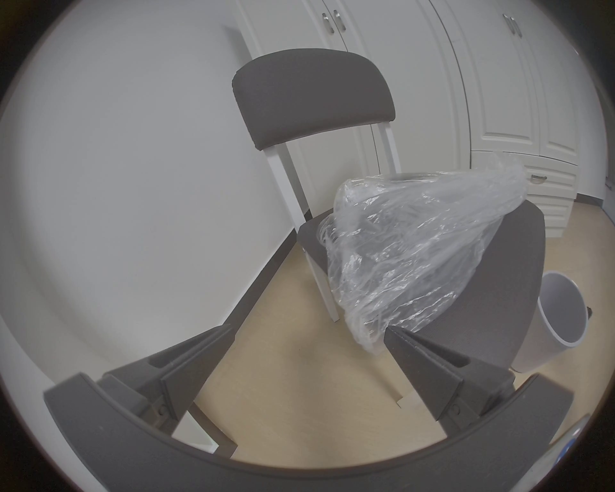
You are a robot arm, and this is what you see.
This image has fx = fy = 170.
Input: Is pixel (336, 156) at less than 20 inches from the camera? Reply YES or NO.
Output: NO
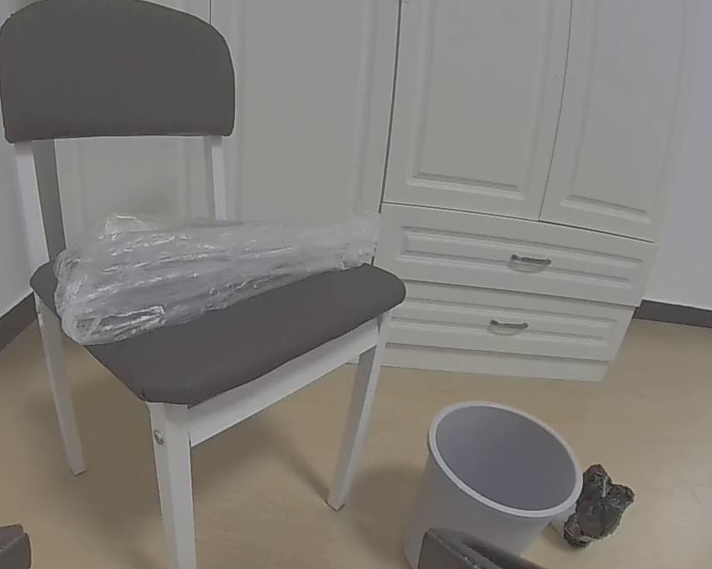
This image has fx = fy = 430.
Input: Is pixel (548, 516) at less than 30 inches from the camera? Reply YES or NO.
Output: YES
